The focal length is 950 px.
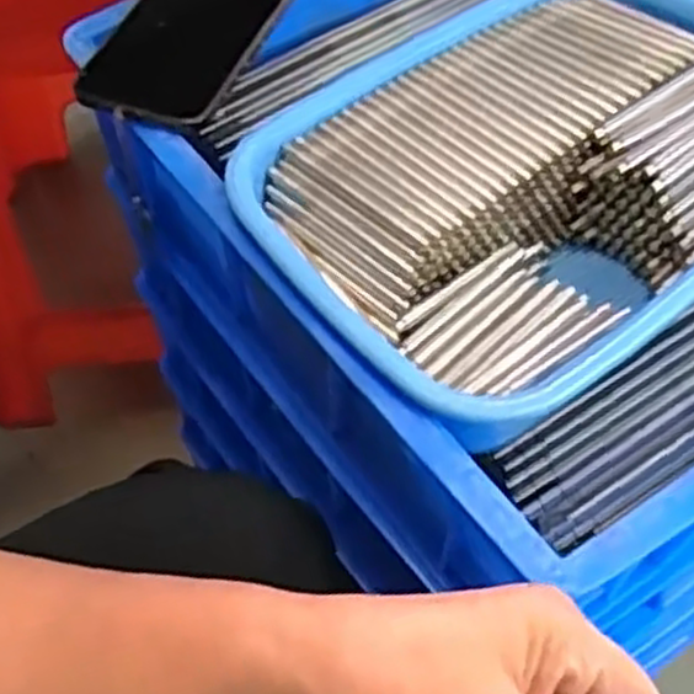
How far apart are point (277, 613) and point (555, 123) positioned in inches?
12.09

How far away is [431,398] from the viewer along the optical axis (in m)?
0.382

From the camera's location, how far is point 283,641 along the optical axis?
0.962ft

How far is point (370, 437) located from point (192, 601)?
18.7 cm

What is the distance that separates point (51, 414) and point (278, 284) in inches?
23.60

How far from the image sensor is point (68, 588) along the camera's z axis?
1.091 feet

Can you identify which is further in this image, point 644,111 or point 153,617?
point 644,111

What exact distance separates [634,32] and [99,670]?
17.04 inches

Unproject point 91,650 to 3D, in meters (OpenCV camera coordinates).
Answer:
(-0.087, 0.103, 0.314)

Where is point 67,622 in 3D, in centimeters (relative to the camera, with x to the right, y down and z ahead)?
(-9.6, 9.4, 31.7)

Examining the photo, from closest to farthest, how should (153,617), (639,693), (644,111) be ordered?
1. (639,693)
2. (153,617)
3. (644,111)

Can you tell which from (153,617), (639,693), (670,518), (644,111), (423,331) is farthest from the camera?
(644,111)

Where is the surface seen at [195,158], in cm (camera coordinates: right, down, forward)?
(-7.5, -9.2, 47.0)

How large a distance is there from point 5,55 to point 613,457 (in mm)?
511

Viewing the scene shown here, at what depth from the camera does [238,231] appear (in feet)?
1.474

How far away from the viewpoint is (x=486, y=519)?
36.7 centimetres

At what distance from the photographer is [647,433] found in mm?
457

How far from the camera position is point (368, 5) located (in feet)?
2.118

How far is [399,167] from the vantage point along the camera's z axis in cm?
47.4

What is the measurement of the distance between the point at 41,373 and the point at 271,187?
1.727 ft

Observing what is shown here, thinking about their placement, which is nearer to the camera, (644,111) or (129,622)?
(129,622)

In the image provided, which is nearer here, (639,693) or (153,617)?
(639,693)

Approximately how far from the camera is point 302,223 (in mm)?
463
